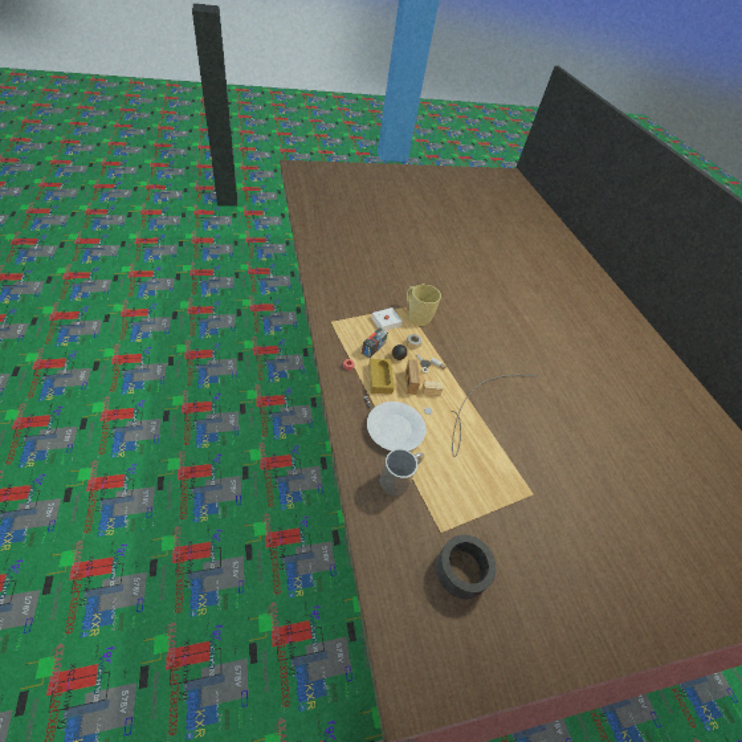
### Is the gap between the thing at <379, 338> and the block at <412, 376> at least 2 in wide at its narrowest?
Yes.

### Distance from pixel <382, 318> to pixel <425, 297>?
6 in.

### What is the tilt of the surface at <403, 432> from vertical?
88°.

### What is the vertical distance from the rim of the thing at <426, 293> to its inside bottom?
4 in.

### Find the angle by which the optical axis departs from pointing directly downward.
41°.

